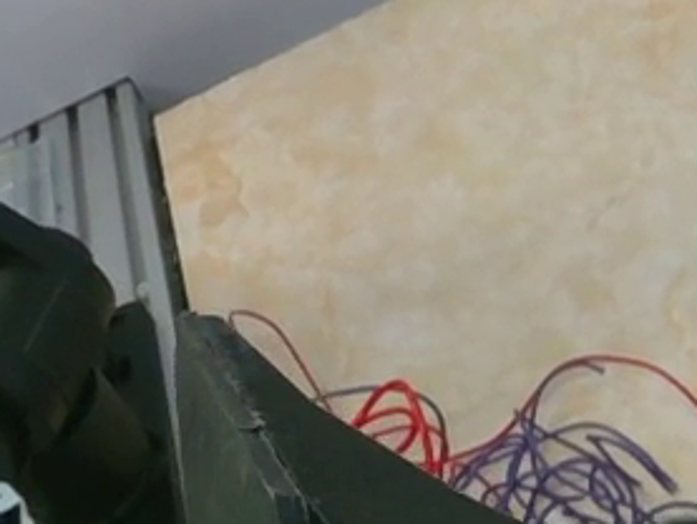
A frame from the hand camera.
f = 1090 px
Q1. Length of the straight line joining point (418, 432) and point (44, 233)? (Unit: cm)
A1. 17.1 cm

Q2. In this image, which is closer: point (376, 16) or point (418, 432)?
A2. point (418, 432)

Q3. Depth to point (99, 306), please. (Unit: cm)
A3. 42.1 cm

